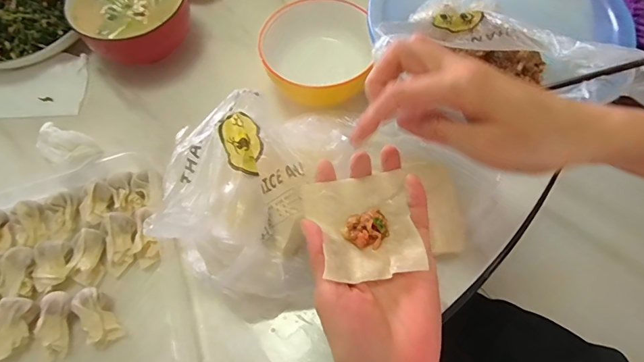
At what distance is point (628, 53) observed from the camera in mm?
344

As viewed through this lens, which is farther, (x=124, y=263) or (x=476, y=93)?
(x=124, y=263)

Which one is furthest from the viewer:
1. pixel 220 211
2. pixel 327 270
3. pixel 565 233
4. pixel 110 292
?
pixel 565 233

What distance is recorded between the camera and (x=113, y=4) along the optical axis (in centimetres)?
44.4

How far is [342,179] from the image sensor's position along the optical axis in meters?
0.306

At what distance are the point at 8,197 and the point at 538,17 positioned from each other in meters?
0.615

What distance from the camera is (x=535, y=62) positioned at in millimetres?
429

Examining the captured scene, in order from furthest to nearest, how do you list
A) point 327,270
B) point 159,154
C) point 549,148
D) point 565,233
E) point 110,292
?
point 565,233 > point 159,154 > point 110,292 > point 327,270 > point 549,148

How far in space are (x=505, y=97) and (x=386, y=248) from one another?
0.124 metres

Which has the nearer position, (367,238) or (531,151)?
(531,151)

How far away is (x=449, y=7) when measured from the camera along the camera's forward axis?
1.520 ft

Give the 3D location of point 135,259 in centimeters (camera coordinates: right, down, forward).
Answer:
(-16.8, 7.1, 36.8)

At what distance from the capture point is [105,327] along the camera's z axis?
1.111ft

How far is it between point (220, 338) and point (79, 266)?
137mm

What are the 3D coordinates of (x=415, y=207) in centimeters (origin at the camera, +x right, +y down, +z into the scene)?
(6.7, 1.9, 29.1)

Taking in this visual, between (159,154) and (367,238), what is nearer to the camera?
(367,238)

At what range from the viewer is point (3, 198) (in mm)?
373

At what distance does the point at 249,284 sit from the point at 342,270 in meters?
0.095

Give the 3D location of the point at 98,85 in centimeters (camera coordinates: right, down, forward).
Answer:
(-25.5, -10.9, 46.9)

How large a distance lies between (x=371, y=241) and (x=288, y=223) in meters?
0.071

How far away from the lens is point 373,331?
0.818 feet

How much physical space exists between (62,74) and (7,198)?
0.169 m

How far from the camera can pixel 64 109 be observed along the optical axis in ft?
1.483
